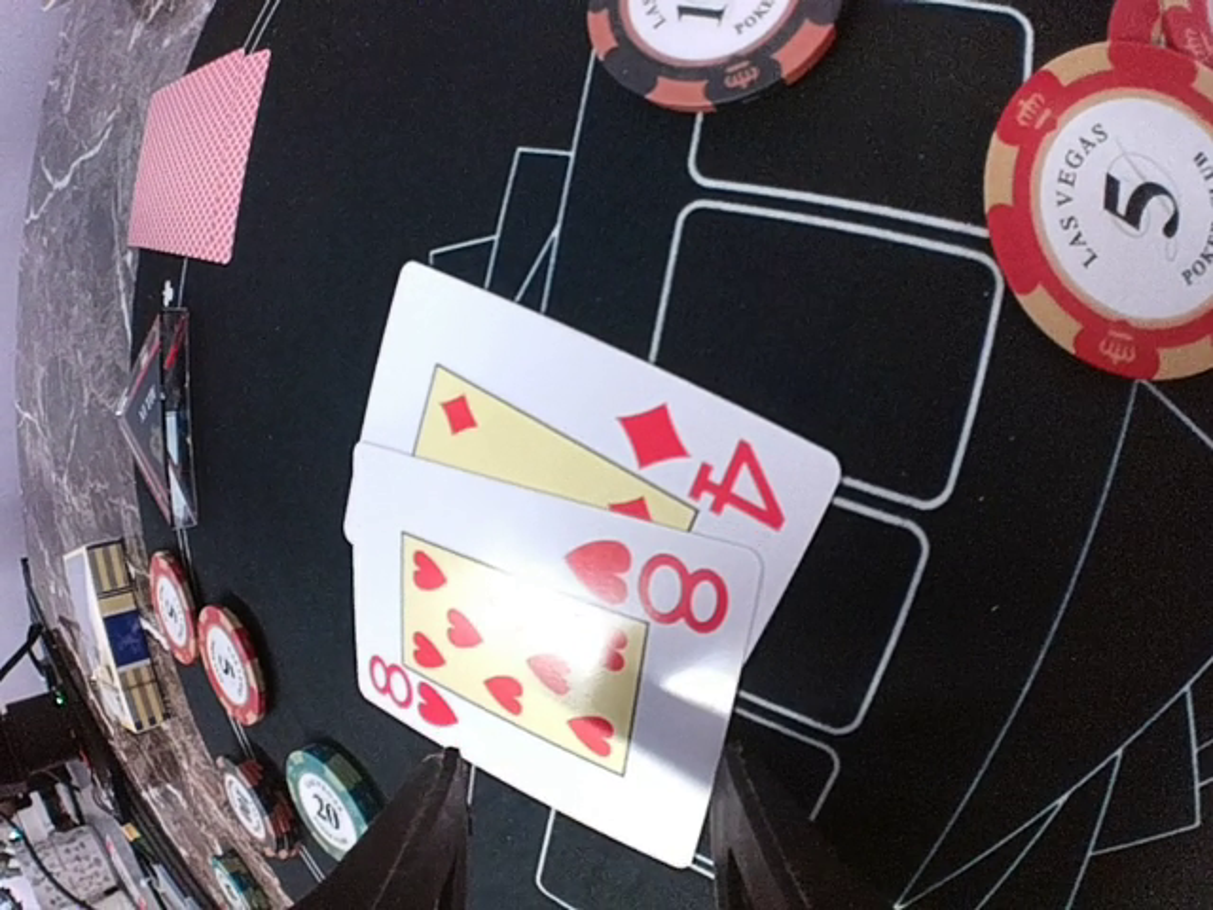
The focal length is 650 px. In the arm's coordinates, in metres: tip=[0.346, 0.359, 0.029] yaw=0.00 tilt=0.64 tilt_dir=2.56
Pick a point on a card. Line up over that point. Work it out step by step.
Card: at (554, 636)
Going straight down, the gripper lands at: (629, 751)
Error right in the image ≈ -0.014 m
Error up in the image ≈ 0.019 m
Image right, in the arm's axes = (cos(yaw), sin(yaw)) = (cos(0.00), sin(0.00)) = (1.000, 0.000)
Image up, in the arm's axes = (-sin(yaw), cos(yaw)) = (0.000, 1.000)
Move = error right · image right + error up · image up = -0.014 · (1.000, 0.000) + 0.019 · (0.000, 1.000) = (-0.014, 0.019) m
Goal = tip + move = (0.346, 0.359) + (-0.014, 0.019) = (0.332, 0.378) m
Distance to move = √((-0.014)² + 0.019²) = 0.024 m
Lined up already (within 0.02 m)? 0.024 ≥ 0.02, so no
